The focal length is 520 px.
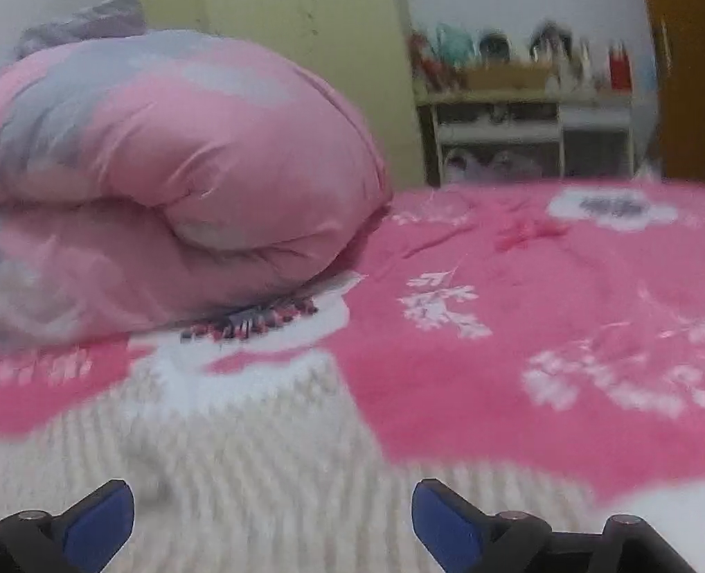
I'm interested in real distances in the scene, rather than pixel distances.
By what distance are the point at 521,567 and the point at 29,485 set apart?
30.3 cm

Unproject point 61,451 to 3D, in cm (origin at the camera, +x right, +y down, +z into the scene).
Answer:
(-18.8, 10.4, 28.7)

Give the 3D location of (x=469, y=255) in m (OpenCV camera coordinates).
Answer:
(0.135, -0.038, 0.587)

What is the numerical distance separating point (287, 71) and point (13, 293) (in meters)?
0.433

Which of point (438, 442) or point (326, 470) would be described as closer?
point (326, 470)

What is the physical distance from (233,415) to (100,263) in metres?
0.280

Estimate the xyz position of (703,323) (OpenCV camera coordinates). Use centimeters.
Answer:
(30.7, 1.8, 37.4)

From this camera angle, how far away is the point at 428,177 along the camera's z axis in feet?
6.120

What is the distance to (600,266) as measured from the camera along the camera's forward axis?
0.509m

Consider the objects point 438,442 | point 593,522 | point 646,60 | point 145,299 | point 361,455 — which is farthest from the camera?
point 646,60

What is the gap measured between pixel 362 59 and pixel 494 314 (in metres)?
1.575

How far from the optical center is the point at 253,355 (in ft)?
1.396

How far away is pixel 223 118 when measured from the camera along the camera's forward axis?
0.429 m

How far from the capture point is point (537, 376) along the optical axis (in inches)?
13.31

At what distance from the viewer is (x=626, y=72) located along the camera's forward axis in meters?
1.596

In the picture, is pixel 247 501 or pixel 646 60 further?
pixel 646 60

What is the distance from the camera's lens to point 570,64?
1.679m

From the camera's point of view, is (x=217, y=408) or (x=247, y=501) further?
(x=217, y=408)

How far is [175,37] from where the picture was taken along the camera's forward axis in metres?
0.605

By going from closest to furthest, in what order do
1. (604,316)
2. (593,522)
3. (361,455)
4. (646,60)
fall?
(593,522) → (361,455) → (604,316) → (646,60)

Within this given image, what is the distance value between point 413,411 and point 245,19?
1841mm

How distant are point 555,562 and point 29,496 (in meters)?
0.295

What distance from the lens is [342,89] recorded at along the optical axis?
1.808 metres
